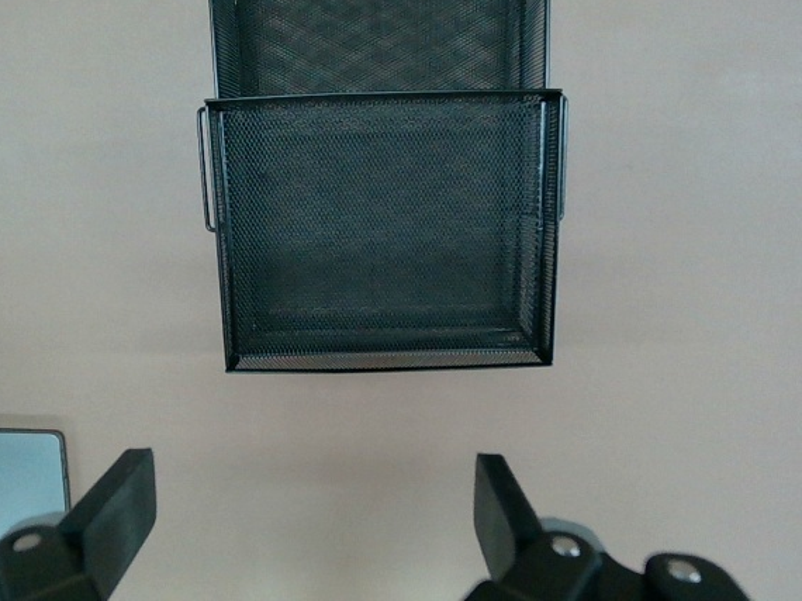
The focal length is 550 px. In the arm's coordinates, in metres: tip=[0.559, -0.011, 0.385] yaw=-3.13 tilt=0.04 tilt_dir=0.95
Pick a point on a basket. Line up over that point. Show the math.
Basket: at (356, 248)
Spot straight below the gripper: (349, 268)
Offset right in the picture: about 0.007 m
Offset up in the picture: about 0.021 m
Picture right, in the arm's axes = (cos(yaw), sin(yaw)) = (cos(-3.13), sin(-3.13)) = (-1.000, -0.012)
Picture up, in the arm's axes = (-sin(yaw), cos(yaw)) = (0.012, -1.000)
Move = offset right * picture right + offset up * picture up = 0.007 * (-1.000, -0.012) + 0.021 * (0.012, -1.000) = (-0.007, -0.021) m
New position = tip + move = (0.559, -0.011) + (-0.007, -0.021) = (0.552, -0.032) m
Distance to move = sqrt((-0.007)^2 + (-0.021)^2) = 0.022 m
Lined up already (within 0.02 m)? 0.022 >= 0.02, so no
